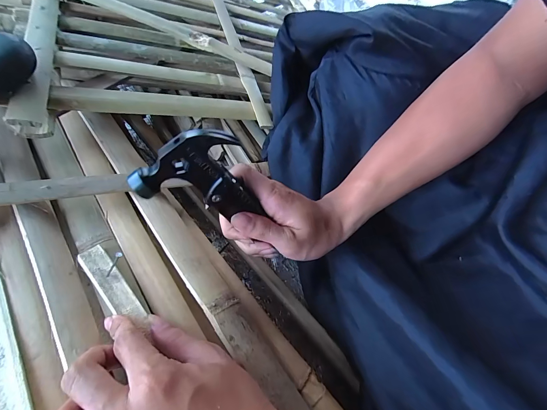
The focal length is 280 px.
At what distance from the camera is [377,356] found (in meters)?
0.260

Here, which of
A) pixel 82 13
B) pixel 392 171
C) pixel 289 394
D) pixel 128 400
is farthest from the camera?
pixel 82 13

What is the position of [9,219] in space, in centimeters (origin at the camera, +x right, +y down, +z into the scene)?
(-23.0, 1.3, 24.8)

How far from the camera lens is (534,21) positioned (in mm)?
232

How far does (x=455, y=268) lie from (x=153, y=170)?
12.91 inches

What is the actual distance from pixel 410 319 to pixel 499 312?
10.5cm

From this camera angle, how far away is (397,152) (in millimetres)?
292

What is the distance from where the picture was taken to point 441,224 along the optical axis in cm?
32.4

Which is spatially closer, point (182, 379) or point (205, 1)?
point (182, 379)

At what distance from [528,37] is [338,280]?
27.0 cm

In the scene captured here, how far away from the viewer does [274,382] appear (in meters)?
0.227

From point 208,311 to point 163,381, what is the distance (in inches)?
3.25

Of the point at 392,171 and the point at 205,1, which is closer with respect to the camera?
the point at 392,171

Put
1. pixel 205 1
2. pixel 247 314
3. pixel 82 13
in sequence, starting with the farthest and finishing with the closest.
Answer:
pixel 205 1 > pixel 82 13 > pixel 247 314

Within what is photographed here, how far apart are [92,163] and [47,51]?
0.134 metres

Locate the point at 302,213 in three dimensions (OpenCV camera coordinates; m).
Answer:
(0.026, 0.008, 0.255)

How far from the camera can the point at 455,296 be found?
29.9 cm

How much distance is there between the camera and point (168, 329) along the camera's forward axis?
0.720ft

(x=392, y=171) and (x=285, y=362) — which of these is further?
(x=392, y=171)

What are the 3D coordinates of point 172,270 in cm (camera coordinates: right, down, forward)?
(-9.5, 6.2, 26.7)

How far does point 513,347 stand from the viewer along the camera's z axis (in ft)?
0.797

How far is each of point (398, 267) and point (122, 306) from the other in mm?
262

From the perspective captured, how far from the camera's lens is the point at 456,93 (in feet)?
0.910
